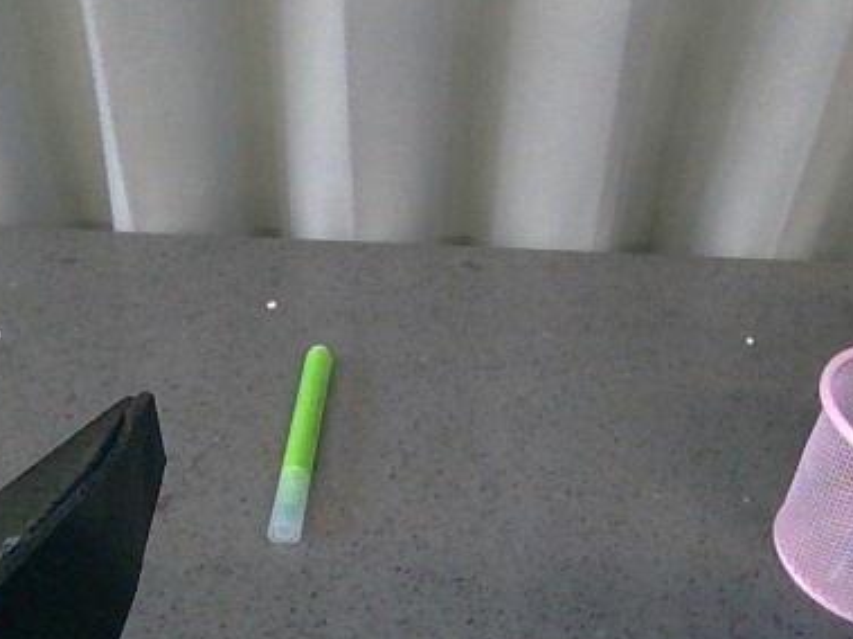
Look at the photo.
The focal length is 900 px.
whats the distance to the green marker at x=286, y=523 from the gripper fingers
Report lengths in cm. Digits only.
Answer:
35.1
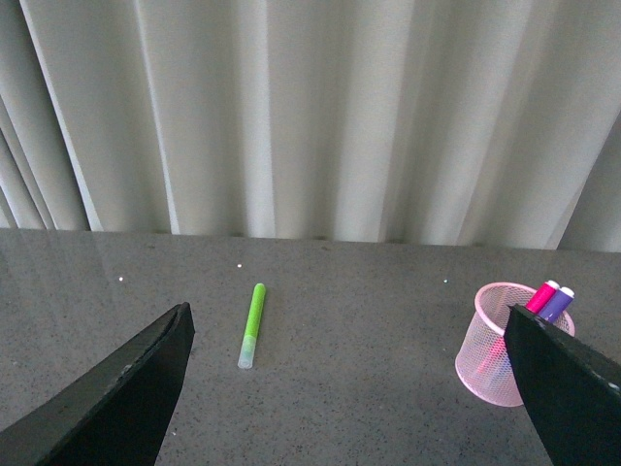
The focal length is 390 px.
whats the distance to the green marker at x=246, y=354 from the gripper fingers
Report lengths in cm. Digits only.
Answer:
35.9
